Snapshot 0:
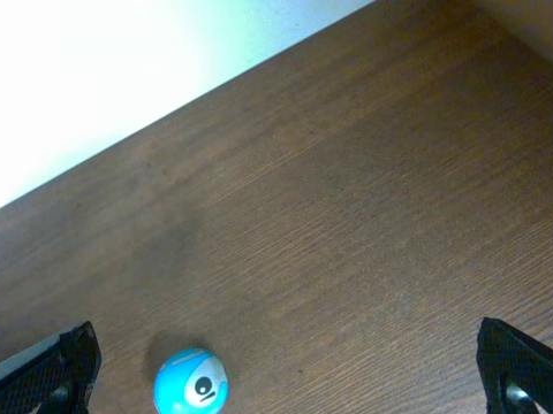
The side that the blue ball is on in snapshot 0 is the left.
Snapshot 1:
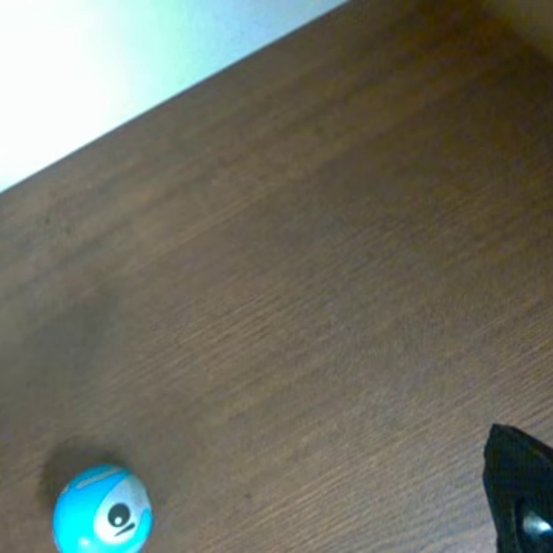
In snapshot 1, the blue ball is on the left.
